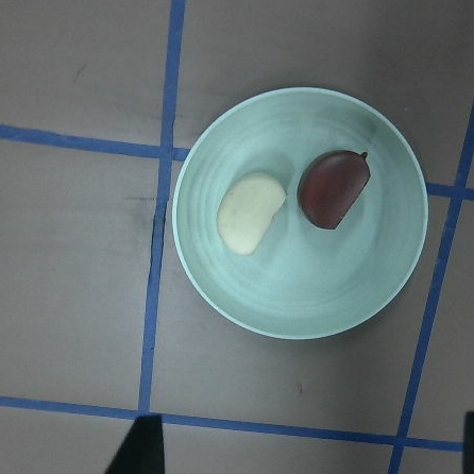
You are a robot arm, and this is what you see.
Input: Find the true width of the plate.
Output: around 7.8 inches
